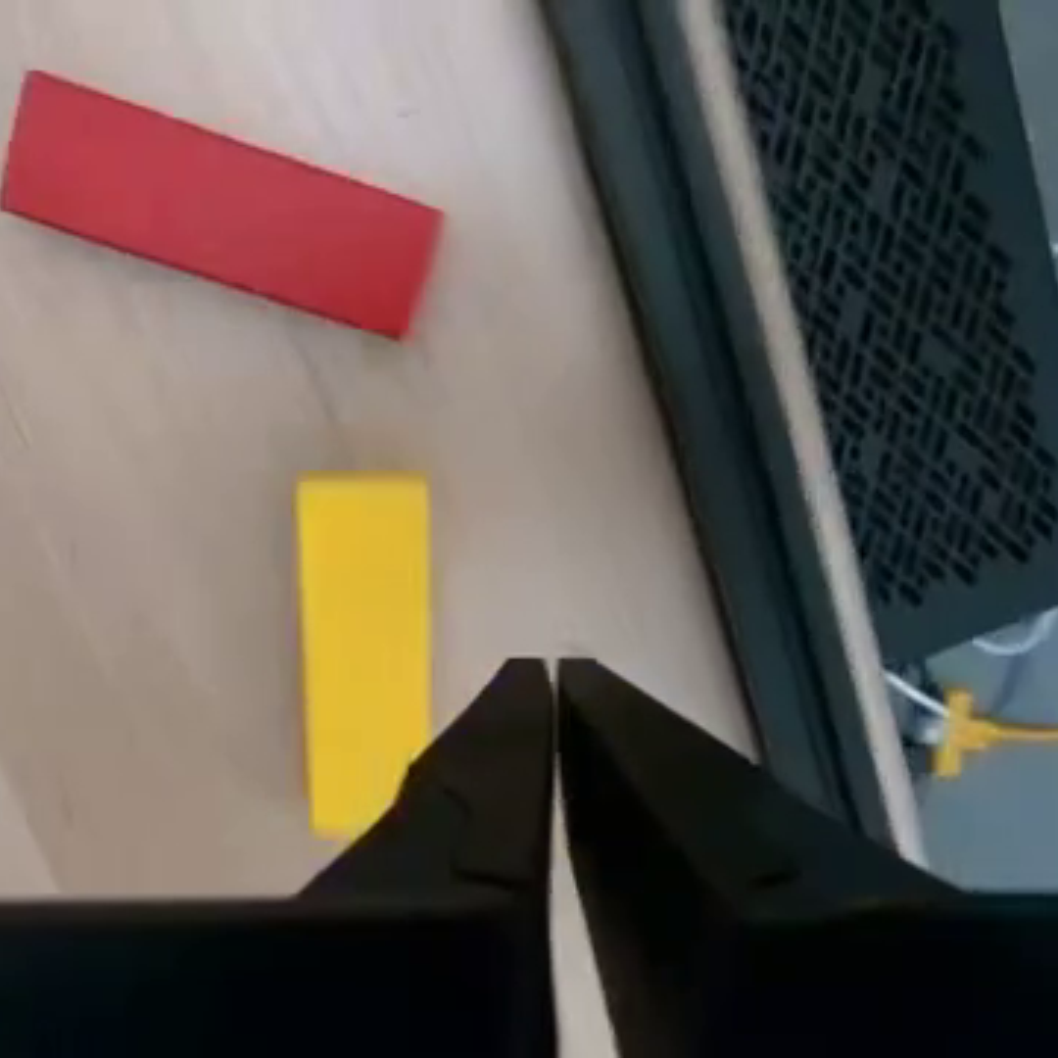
(1) For a grab at the centre of this view, which way would the grab be too far relative to the red block @ column 224, row 201, left or right?
Solution: right
(2) Suppose a fan blew on the red block @ column 224, row 201 from the side that faces the centre of the picture. Which way would it get pushed, left or right?
Solution: left
